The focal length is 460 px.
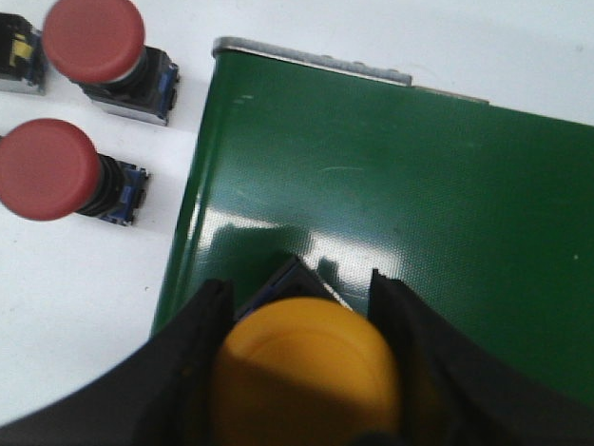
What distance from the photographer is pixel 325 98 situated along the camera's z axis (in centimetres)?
18.1

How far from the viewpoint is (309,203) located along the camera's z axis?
0.18 m

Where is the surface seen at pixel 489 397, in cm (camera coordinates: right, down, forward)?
(2.9, 2.6, 7.1)

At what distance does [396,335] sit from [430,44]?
7.94 inches

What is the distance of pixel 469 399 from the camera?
72 millimetres

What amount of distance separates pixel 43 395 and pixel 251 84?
183mm

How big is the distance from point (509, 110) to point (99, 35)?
161mm

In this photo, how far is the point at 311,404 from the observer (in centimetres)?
9.4

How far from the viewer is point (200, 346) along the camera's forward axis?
0.304 ft

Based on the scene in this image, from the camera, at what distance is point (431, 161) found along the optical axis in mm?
182

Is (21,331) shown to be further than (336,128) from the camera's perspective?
Yes

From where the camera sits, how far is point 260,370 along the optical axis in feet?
0.31

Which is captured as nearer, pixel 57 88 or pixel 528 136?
pixel 528 136

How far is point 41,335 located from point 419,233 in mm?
190

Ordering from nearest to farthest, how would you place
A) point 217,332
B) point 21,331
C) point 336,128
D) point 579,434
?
point 579,434 < point 217,332 < point 336,128 < point 21,331

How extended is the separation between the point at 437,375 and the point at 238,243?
0.350 feet

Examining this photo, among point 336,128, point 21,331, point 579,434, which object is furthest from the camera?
point 21,331

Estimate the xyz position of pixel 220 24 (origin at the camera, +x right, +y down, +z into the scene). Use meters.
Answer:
(-0.041, -0.108, 0.251)

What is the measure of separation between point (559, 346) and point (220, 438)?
5.58 inches

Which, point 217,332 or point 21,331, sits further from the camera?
point 21,331

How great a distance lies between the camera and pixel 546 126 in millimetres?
185

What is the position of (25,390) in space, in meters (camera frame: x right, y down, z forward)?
(-0.133, 0.082, 0.234)

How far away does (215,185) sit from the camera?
178 mm
